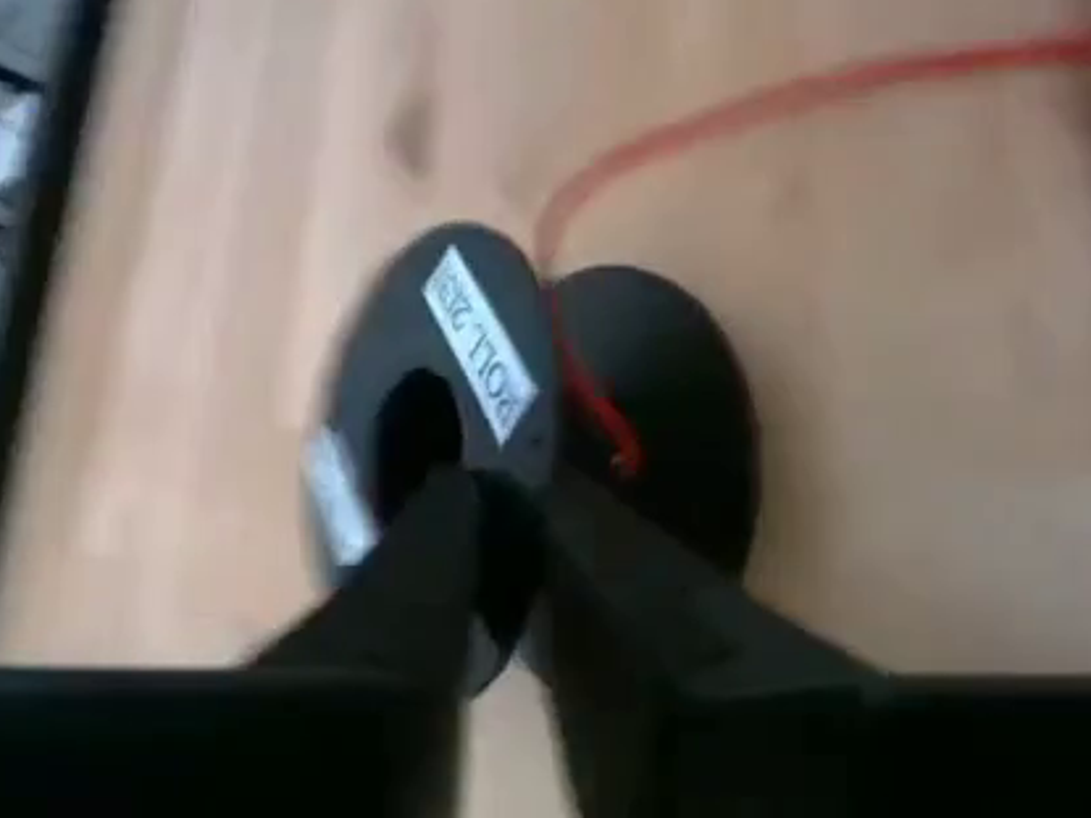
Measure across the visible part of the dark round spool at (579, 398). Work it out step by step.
True size ≈ 6.2 cm
Endpoints: (328, 405), (745, 394)
Apparent size = √((745 - 328)² + (405 - 394)²) = 417 px
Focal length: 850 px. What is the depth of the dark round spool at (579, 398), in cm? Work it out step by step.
Distance from the camera = focal length · true size / apparent size = 850 · 6.2 / 417 = 12.6 cm
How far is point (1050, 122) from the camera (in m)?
0.105
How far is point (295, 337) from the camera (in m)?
0.215
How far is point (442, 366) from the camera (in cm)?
11.1
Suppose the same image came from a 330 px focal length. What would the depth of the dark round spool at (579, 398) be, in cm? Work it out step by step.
Distance from the camera = focal length · true size / apparent size = 330 · 6.2 / 417 = 4.9 cm
